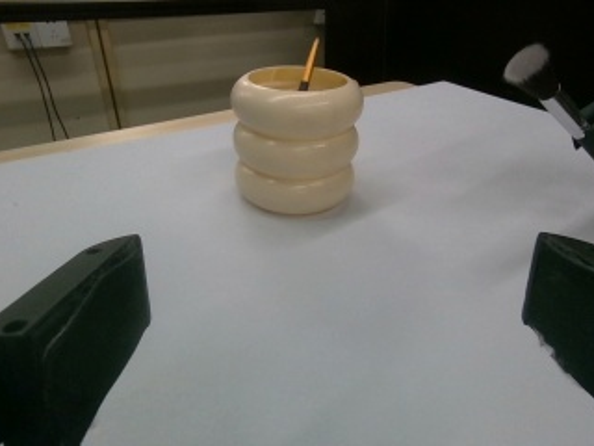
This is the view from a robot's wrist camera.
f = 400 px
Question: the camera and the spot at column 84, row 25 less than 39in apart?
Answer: no

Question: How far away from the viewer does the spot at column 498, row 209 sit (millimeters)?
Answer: 349mm

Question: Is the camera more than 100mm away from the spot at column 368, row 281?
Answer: yes

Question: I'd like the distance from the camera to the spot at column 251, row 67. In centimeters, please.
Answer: 175.2cm

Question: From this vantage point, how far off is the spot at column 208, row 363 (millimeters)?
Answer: 208mm

